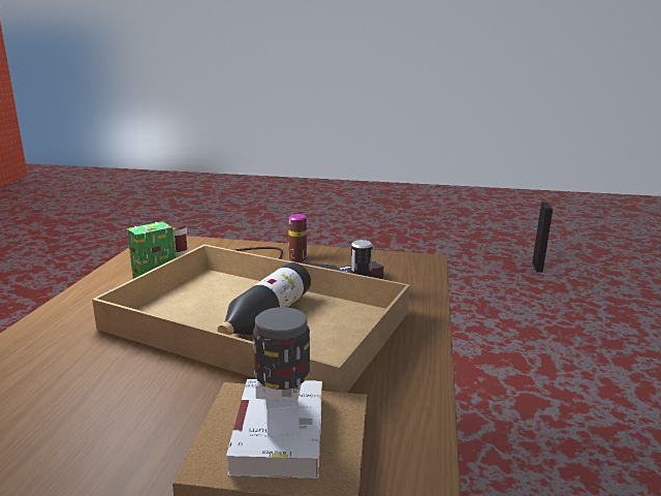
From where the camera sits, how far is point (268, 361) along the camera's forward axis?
2.569 feet

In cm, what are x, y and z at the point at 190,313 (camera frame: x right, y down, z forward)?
(-33.4, 15.7, 130.9)

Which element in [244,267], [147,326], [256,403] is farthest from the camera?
[244,267]

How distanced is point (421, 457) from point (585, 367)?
1930mm

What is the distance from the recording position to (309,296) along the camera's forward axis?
141.2cm

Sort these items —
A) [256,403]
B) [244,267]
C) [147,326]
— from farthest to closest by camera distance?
[244,267], [147,326], [256,403]

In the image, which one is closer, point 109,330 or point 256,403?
point 256,403

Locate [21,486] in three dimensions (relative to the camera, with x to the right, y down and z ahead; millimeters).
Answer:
(-452, 348, 795)

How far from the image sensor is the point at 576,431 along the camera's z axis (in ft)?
6.880

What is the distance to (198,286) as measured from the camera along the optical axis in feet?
4.770

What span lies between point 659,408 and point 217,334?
1977 millimetres

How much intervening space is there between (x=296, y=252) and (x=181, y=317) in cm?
44.5

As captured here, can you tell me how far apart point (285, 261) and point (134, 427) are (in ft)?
2.024

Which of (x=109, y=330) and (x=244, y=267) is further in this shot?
(x=244, y=267)

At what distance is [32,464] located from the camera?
0.837 m

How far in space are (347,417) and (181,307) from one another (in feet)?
1.946

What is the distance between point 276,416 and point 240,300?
1.395 feet

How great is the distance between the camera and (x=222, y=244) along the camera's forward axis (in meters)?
1.771

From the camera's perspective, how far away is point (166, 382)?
1.047 m

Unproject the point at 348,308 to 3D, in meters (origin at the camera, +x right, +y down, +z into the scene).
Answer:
(0.043, 0.148, 1.350)

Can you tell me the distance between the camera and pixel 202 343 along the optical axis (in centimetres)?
110.1

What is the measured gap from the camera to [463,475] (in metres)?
1.867
